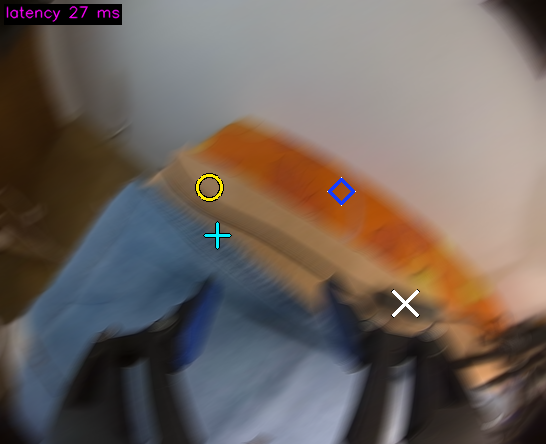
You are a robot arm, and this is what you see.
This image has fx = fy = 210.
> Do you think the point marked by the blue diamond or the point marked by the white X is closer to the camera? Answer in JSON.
{"estimate": "point marked by the white X"}
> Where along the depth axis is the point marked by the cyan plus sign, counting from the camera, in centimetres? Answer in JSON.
{"estimate_cm": 15.9}
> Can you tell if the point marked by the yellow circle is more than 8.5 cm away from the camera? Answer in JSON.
{"estimate": true}
